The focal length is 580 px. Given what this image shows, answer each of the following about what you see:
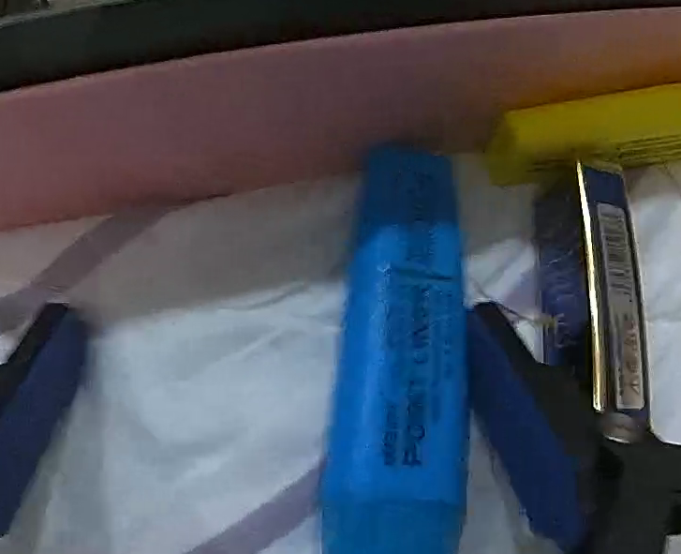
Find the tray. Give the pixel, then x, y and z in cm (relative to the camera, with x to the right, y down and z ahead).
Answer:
(281, 104), at (-1.0, -3.1, 10.0)

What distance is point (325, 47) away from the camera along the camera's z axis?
0.292ft

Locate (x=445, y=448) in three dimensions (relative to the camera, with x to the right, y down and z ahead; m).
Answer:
(0.019, 0.031, 0.100)

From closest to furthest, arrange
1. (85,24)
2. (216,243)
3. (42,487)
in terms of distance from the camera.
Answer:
(85,24) < (42,487) < (216,243)

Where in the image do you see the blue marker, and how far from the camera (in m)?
(400, 386), 0.103 m

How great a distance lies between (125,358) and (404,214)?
0.207 feet

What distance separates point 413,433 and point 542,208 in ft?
0.21

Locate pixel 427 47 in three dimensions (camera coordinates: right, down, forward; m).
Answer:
(0.016, -0.040, 0.095)

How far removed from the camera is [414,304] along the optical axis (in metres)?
0.11

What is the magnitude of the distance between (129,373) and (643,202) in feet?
0.43

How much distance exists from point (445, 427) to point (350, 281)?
3.4cm

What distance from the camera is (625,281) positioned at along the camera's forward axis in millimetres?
111

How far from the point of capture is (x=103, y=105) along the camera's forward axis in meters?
0.09

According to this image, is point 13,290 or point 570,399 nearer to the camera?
point 570,399

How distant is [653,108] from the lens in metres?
0.13

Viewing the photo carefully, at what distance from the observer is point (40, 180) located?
101 mm

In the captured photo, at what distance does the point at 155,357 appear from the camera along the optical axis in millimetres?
110

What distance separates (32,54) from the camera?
0.241 feet

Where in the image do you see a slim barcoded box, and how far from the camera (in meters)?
(612, 289), 0.110 meters

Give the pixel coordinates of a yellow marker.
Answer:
[638, 126]

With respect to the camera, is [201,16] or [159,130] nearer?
[201,16]
